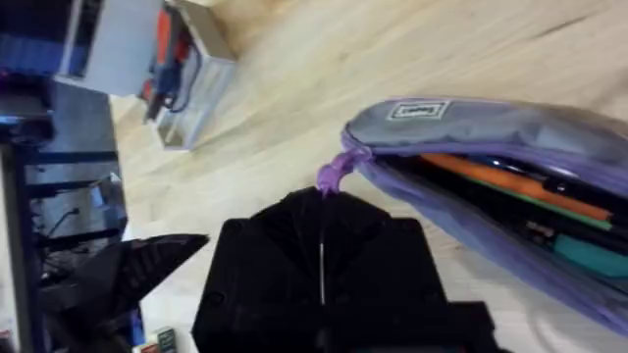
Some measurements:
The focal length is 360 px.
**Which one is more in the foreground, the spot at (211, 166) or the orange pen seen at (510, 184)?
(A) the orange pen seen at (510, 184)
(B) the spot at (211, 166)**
A

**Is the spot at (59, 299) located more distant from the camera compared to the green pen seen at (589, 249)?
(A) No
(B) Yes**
B

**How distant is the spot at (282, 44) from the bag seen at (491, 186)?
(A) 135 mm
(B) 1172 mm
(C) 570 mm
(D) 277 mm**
D

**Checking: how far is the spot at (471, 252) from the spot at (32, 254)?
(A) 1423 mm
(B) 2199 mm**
B

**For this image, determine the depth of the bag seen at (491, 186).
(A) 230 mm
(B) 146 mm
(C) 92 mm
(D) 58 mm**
A

